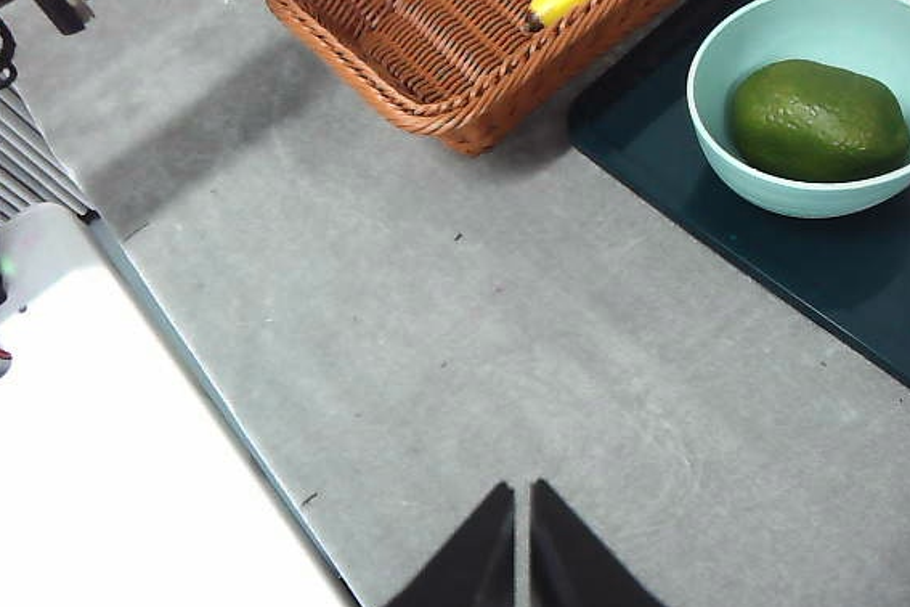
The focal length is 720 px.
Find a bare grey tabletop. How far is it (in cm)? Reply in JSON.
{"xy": [522, 352], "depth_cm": 36.3}
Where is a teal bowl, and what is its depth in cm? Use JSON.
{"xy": [748, 36], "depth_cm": 35.9}
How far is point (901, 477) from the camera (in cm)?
30.2
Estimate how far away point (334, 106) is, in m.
0.467
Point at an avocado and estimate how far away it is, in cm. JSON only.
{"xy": [820, 119], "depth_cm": 32.6}
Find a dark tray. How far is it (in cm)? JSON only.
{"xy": [891, 302], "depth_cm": 33.1}
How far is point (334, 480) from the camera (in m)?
0.354
